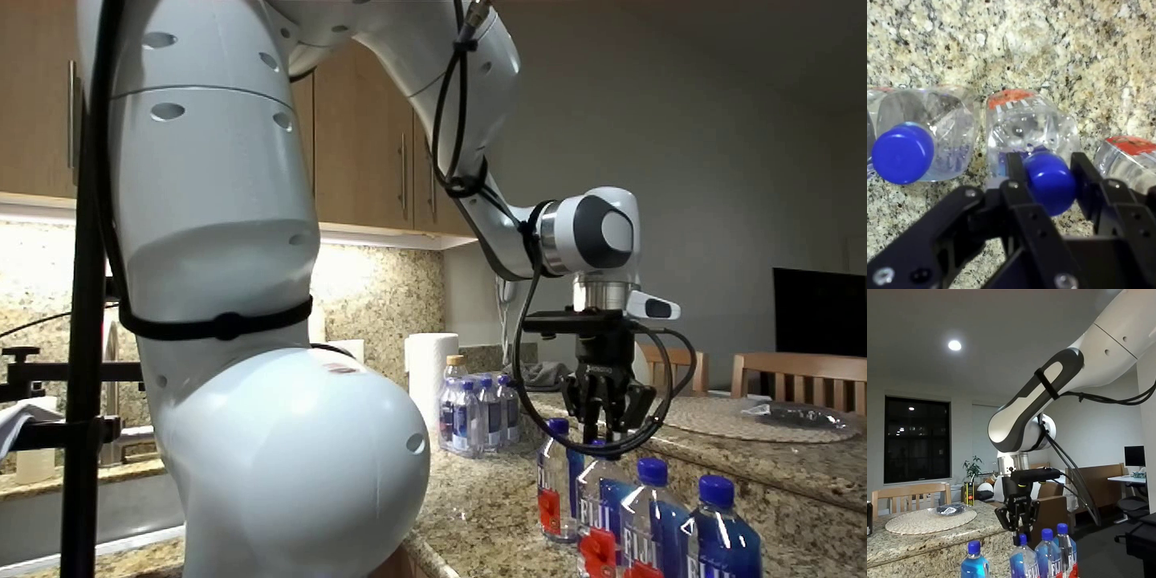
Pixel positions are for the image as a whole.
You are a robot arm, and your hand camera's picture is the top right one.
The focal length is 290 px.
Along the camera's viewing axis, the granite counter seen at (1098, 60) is 32 cm out.
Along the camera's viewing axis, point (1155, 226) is 10 cm out.
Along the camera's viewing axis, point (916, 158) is 14 cm out.
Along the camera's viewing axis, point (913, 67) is 31 cm out.
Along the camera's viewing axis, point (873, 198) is 34 cm out.
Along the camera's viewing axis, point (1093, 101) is 33 cm out.
